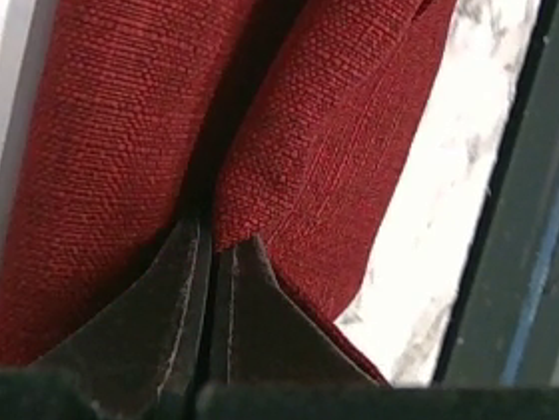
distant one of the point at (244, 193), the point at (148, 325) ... point at (244, 193)
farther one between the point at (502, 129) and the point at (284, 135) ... point at (502, 129)
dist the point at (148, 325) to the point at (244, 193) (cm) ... 4
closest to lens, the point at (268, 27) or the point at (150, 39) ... point at (150, 39)
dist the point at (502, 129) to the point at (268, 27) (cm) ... 15
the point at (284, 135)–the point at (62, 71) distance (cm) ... 4
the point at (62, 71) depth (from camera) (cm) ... 11
